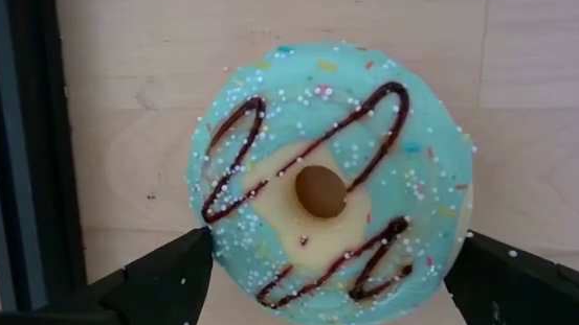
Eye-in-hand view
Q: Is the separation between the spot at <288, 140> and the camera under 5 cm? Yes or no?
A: no
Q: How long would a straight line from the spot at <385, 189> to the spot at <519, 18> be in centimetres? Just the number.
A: 7.4
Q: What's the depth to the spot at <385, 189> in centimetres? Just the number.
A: 8.1
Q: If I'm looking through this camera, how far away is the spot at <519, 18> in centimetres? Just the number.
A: 10.5
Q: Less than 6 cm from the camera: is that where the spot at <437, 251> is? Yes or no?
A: no
